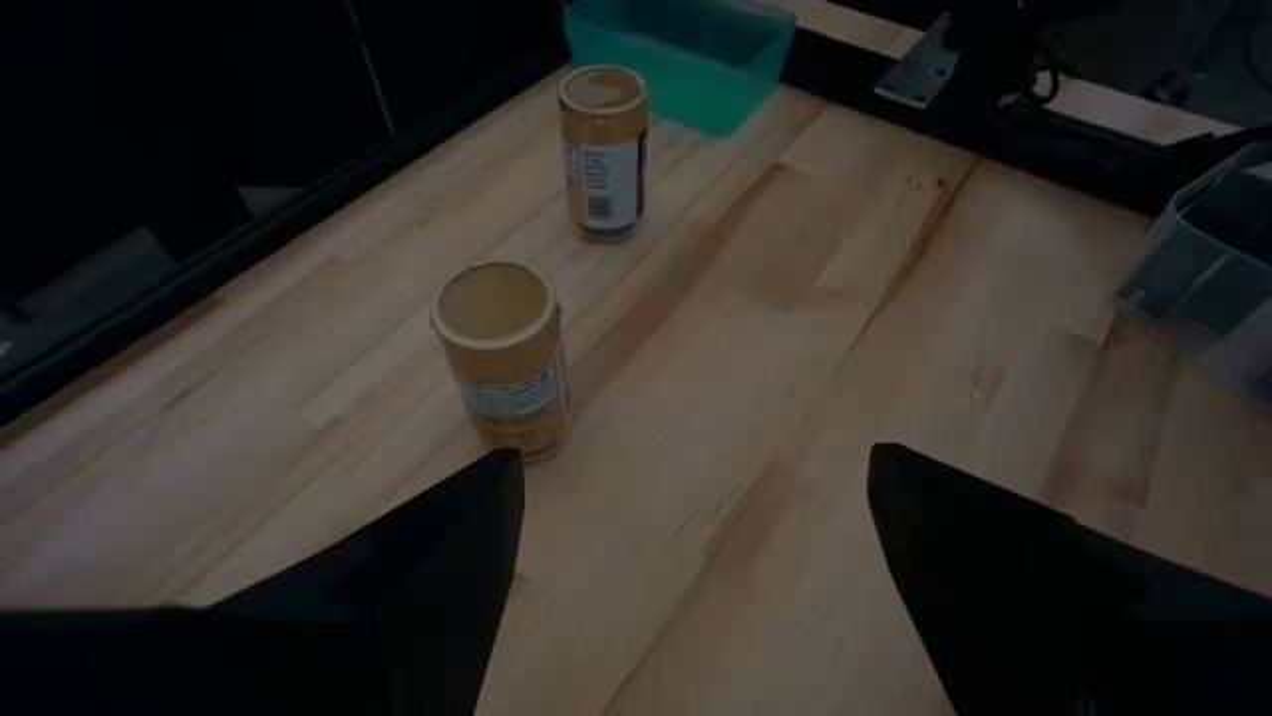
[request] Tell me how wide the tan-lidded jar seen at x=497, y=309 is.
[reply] 5.5 cm.
